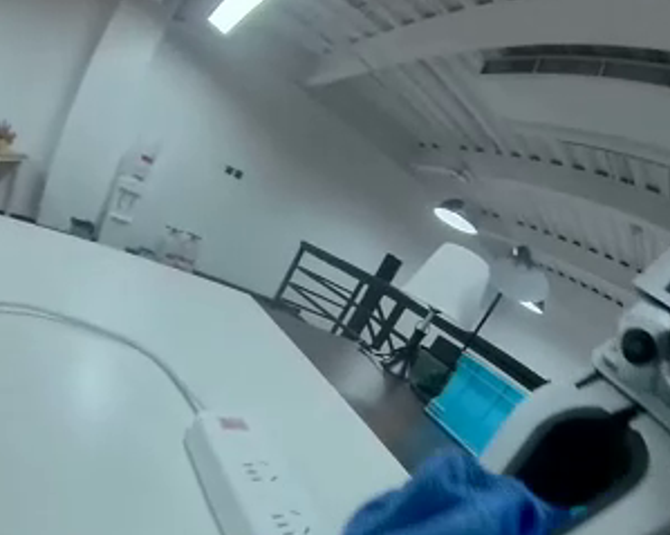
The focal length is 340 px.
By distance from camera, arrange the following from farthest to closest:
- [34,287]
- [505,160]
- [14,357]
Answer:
1. [505,160]
2. [34,287]
3. [14,357]

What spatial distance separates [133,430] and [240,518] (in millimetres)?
104

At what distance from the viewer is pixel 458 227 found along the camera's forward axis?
158.78 inches

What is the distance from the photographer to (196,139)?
11.535 ft

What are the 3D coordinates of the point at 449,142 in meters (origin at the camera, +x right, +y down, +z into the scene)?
(1.399, -1.561, 4.364)

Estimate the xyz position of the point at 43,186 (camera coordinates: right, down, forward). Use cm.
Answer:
(-287.1, -107.9, 283.6)

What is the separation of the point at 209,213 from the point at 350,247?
6.031ft

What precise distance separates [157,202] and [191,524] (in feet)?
12.519

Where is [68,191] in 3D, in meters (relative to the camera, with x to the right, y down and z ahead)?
(-2.566, -0.966, 2.878)

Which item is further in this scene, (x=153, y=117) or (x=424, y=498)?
(x=153, y=117)

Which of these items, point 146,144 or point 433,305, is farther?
point 146,144

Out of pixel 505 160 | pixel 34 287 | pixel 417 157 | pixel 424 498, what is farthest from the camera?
pixel 417 157

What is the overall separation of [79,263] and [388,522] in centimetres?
55.5

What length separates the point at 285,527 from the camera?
144 millimetres

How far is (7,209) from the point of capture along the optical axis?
2.642 m

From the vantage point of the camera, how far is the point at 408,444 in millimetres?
444

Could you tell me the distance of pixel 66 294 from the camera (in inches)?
12.94

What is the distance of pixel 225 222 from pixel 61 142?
1.911 meters

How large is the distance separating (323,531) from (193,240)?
380.1 centimetres

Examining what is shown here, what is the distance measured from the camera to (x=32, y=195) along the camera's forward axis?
2.783 metres

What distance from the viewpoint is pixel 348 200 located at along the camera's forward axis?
4.503 meters

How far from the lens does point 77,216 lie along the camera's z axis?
2.963m

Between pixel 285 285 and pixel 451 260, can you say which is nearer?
pixel 451 260
